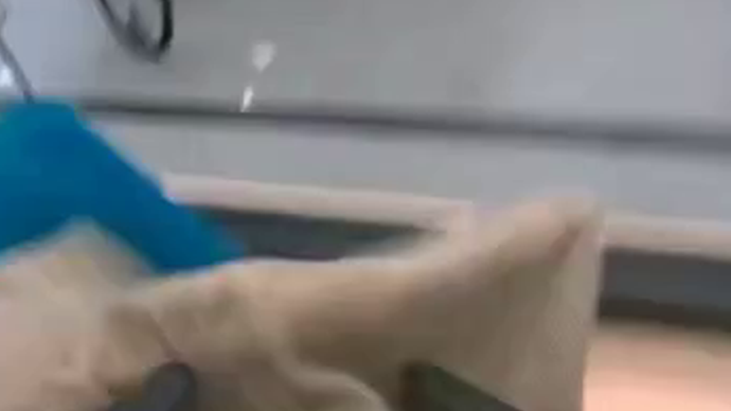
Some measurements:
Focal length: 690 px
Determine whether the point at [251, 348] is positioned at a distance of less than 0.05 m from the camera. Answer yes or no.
no

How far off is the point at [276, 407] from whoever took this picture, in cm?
The depth is 9.9 cm.

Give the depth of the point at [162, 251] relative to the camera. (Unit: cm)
I'd estimate 17.7 cm.

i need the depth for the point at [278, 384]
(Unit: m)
The camera is 0.098 m from the point at [278, 384].

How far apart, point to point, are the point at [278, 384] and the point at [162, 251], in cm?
Estimated: 9.1 cm.

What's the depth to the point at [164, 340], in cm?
Looks like 10.0 cm.

